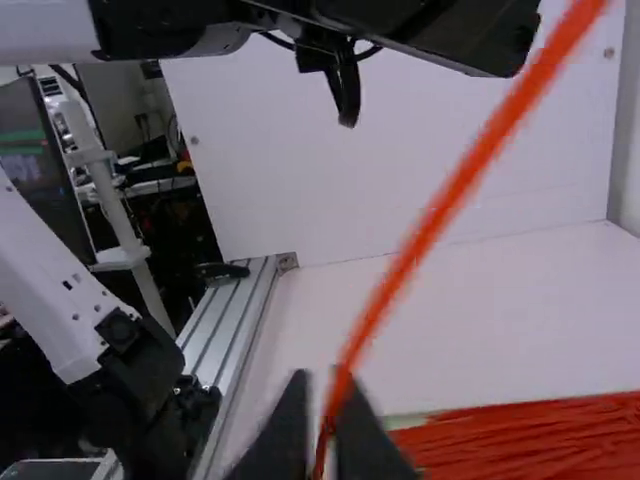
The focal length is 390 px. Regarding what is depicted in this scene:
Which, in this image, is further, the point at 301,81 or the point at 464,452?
the point at 301,81

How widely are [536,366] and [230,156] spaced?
1.920ft

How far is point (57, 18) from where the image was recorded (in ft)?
0.622

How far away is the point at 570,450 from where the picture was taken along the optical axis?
0.359 metres

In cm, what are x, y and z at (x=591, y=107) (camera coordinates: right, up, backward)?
(46.0, 23.4, -66.2)

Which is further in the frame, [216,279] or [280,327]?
[216,279]

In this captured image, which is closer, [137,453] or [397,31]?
[397,31]

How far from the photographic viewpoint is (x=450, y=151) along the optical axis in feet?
2.295

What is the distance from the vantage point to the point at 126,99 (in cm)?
145.9

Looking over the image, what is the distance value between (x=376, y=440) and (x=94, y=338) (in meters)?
0.317

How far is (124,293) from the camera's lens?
3.456ft

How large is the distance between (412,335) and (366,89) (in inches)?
16.16

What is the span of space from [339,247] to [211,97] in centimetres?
36.3

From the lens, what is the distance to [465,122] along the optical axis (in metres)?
0.679

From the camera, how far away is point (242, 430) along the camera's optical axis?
458 millimetres

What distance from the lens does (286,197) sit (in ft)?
2.464

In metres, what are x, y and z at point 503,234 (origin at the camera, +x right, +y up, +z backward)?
(0.353, 0.020, -0.757)
